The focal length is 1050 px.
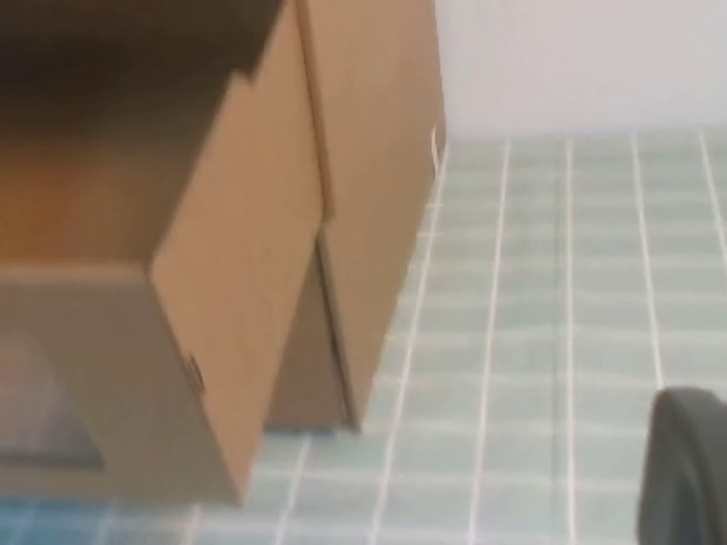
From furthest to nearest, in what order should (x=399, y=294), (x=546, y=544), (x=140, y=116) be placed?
(x=399, y=294), (x=140, y=116), (x=546, y=544)

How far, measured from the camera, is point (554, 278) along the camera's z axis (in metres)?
0.682

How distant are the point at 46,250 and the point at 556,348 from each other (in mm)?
295

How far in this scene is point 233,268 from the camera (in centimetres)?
37.7

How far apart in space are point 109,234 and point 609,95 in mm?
450

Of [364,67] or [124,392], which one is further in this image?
[364,67]

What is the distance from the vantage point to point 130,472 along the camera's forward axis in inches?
15.19

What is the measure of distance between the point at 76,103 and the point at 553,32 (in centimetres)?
37.0

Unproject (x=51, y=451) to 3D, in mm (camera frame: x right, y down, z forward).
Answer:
(-114, 66, 385)

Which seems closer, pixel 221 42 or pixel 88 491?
pixel 88 491

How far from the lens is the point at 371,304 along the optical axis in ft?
1.994

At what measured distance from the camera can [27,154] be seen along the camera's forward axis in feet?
1.895

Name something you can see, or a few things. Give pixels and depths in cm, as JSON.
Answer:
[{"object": "outer sleeve", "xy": [376, 41], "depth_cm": 58.3}]

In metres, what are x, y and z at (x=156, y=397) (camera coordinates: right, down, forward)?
(-0.069, 0.042, 0.349)

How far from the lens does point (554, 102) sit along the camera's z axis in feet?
2.723

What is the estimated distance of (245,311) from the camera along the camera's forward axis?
0.393 metres

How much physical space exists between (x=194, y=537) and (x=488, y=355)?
202mm

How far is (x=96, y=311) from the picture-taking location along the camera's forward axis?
0.319 metres
